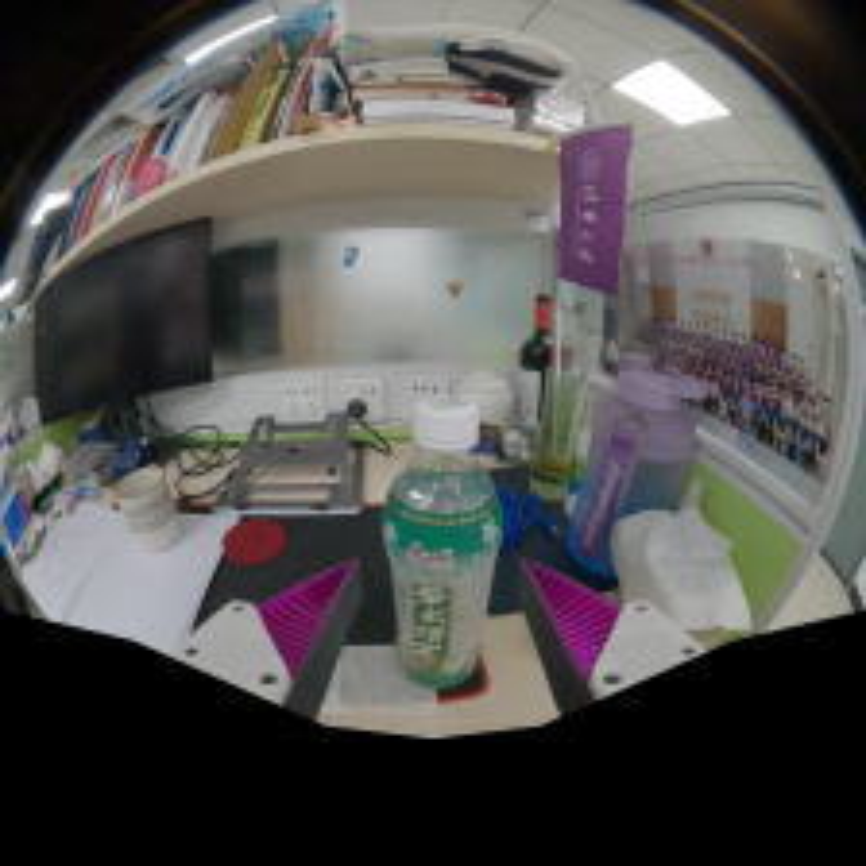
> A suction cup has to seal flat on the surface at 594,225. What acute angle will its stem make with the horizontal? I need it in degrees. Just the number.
1
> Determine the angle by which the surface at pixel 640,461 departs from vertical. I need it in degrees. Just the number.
5
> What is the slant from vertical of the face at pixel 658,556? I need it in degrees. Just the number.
82
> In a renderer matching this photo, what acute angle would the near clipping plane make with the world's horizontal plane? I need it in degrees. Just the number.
68
